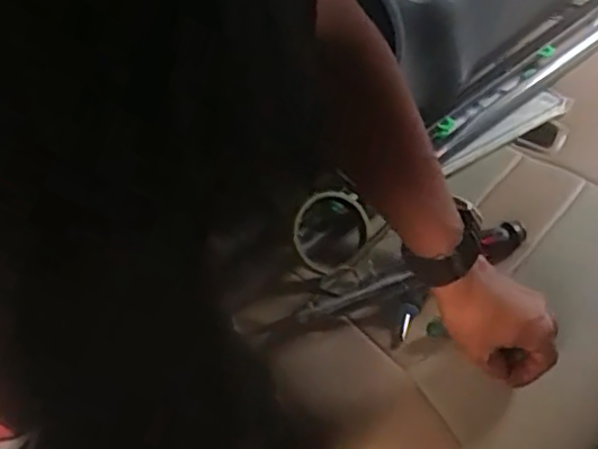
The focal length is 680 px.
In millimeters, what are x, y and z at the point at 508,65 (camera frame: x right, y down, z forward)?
(299, -226, 963)

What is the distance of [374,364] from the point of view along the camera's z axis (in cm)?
62.5

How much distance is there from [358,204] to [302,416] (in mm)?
233

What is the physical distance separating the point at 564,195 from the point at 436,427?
343 mm

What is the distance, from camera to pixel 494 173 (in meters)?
0.822

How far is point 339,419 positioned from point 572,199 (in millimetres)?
385

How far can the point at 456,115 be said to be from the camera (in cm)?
87.2

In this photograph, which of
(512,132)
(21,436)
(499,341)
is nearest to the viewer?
(21,436)

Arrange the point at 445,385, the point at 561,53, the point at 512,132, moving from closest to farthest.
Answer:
the point at 445,385, the point at 512,132, the point at 561,53

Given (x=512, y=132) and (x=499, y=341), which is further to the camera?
(x=512, y=132)

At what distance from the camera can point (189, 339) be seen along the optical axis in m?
0.431

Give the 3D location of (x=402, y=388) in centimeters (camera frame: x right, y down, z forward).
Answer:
(9.3, 14.6, 60.5)

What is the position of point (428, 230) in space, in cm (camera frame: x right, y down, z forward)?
(8.9, 0.4, 46.6)

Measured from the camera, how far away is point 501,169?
821 millimetres

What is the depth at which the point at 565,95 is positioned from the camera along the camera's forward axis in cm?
89.2

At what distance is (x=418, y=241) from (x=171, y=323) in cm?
17.9

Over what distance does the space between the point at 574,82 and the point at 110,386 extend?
0.747 m

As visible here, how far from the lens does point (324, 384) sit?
616 mm

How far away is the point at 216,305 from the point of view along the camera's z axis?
43.0 cm

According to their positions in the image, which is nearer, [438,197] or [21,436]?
[21,436]

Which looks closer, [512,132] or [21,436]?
[21,436]

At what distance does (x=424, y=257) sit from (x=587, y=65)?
0.598 m

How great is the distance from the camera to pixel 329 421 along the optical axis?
59.4 centimetres
